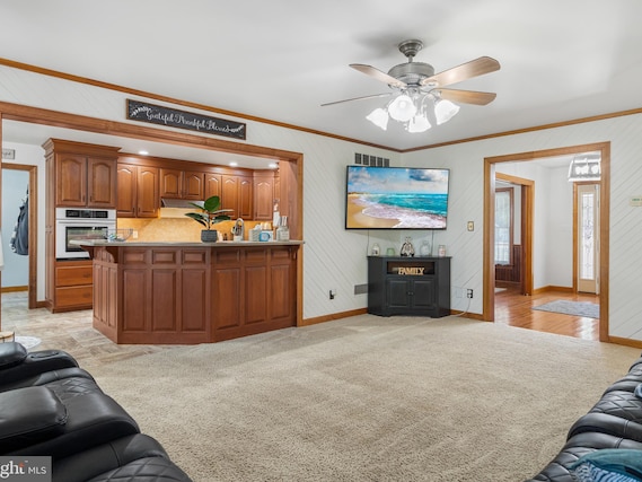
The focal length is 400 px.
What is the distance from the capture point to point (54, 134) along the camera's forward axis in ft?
19.2

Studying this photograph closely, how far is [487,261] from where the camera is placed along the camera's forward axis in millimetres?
5539

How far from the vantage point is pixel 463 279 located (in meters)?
5.81

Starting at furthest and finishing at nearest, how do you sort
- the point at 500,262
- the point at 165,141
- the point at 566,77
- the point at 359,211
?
the point at 500,262 → the point at 359,211 → the point at 165,141 → the point at 566,77

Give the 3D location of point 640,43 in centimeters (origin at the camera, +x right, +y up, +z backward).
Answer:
(227, 140, -279)

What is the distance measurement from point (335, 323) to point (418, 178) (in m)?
2.38

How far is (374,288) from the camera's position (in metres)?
6.02

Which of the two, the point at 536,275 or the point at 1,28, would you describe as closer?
the point at 1,28

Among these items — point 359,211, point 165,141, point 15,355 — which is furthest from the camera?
point 359,211

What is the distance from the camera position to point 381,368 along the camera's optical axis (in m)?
3.56

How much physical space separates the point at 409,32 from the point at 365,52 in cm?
43

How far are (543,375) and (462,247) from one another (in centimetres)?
269

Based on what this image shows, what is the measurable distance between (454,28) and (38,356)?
10.2 feet

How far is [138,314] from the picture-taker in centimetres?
436

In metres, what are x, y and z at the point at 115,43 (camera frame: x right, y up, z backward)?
(-1.50, 1.45, -3.00)

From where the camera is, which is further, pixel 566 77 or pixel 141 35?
pixel 566 77

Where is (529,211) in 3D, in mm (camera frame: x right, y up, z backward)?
(4159, 584, -7874)

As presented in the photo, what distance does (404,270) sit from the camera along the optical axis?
5.91 m

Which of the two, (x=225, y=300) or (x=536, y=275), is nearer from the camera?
(x=225, y=300)

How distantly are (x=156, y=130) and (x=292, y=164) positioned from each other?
5.73ft

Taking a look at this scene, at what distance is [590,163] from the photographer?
6.00m

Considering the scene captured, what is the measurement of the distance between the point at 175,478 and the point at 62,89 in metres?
3.66

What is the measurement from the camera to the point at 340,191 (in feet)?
18.8
